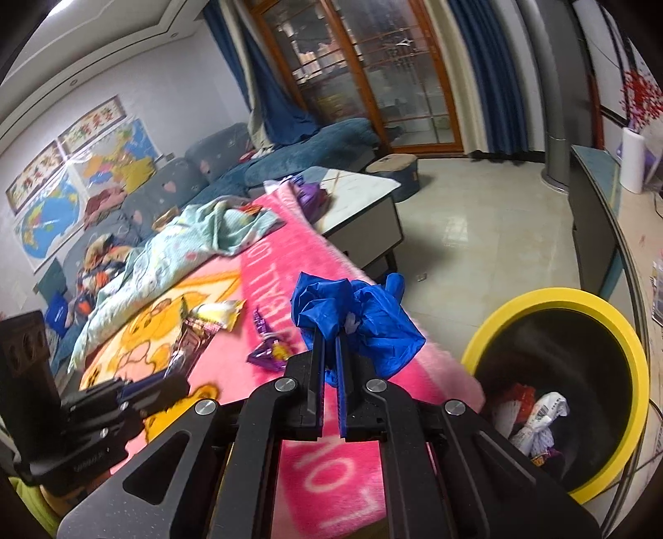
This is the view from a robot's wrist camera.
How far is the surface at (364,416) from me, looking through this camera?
~6.8 centimeters.
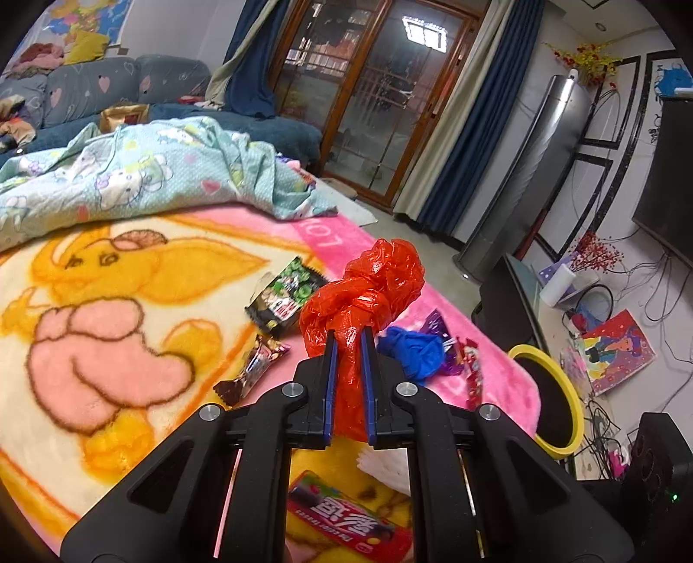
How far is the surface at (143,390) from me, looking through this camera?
~14.8 centimeters.
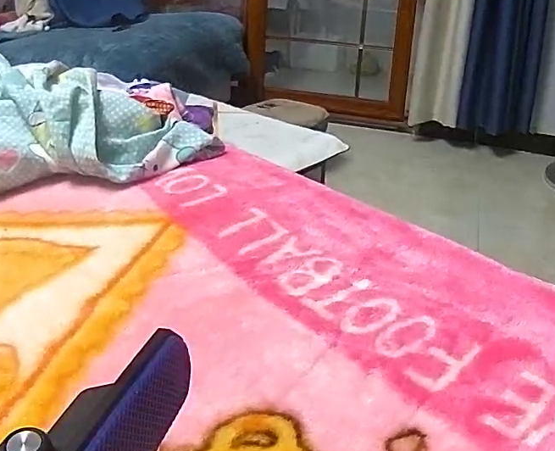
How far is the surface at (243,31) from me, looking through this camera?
~249.9 centimeters.
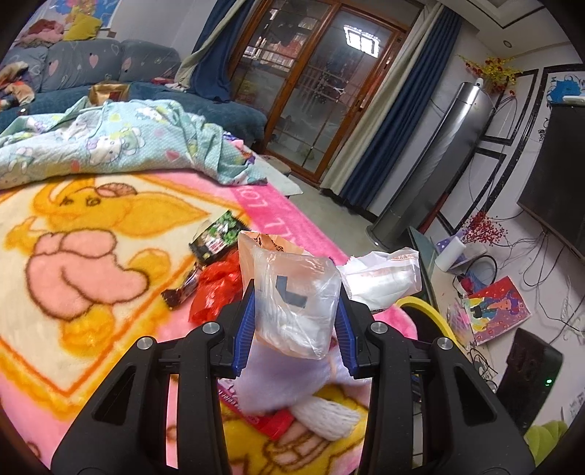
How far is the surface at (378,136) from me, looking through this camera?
~184.0 centimeters.
